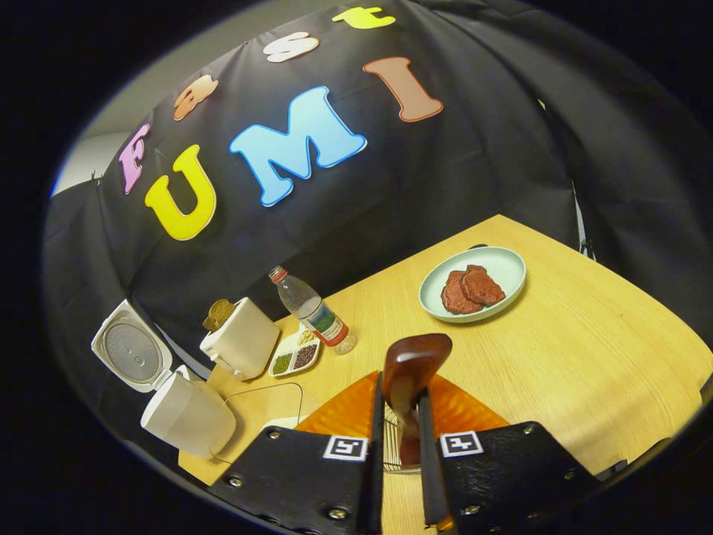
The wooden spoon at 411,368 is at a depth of 8.9 centimeters.
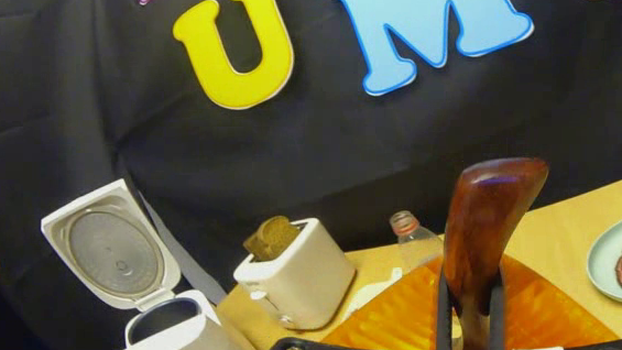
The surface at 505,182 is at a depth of 8.4 centimeters.
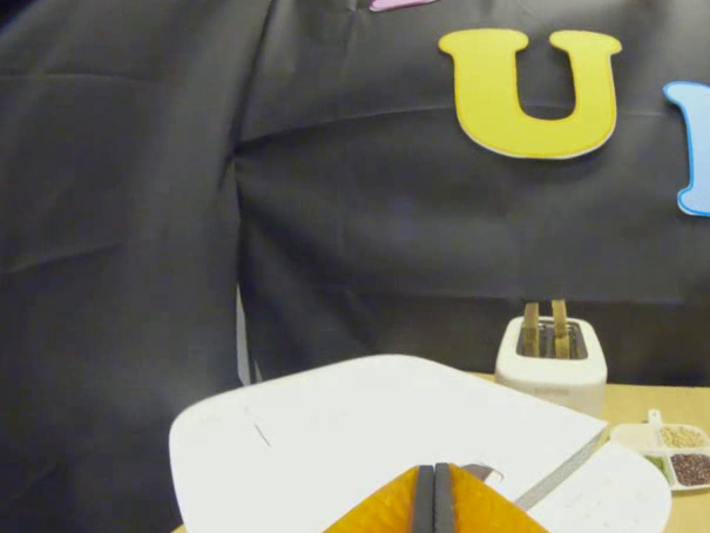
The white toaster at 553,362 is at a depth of 36.4 centimeters.
